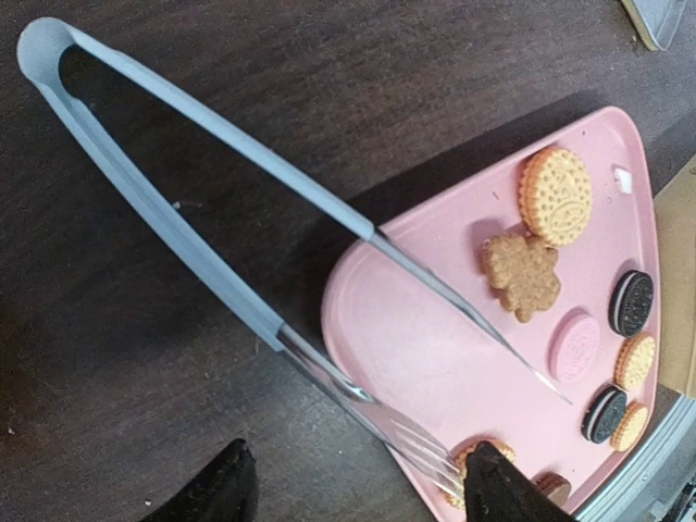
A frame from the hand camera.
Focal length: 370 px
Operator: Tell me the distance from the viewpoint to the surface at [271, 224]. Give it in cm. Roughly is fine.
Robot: 13cm
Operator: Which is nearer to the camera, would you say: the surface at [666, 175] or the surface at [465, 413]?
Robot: the surface at [465, 413]
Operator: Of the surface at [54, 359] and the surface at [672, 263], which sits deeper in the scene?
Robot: the surface at [672, 263]
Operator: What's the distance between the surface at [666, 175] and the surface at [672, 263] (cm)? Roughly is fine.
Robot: 7cm
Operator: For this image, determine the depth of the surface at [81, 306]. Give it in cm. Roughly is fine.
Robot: 11cm
